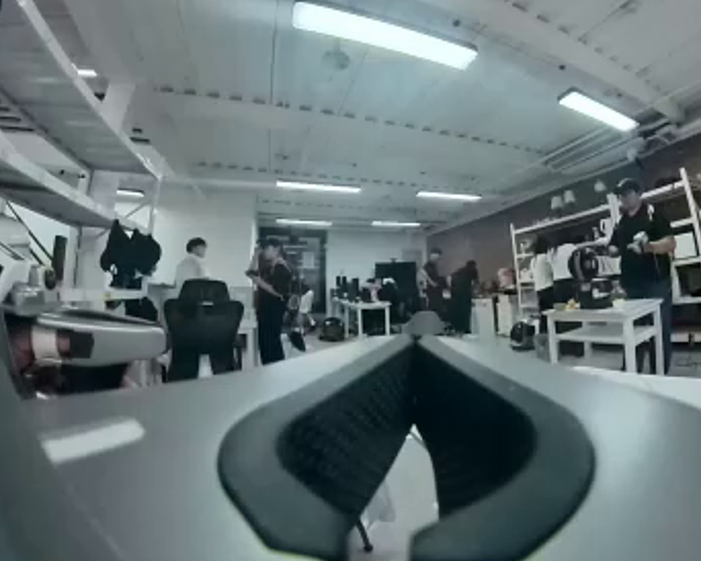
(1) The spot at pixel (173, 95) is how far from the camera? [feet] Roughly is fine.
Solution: Approx. 9 ft
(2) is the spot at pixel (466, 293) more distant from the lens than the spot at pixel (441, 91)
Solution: Yes
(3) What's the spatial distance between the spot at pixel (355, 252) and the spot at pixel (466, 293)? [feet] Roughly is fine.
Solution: Approx. 8 ft
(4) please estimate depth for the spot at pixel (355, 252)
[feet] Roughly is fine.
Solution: Approx. 20 ft
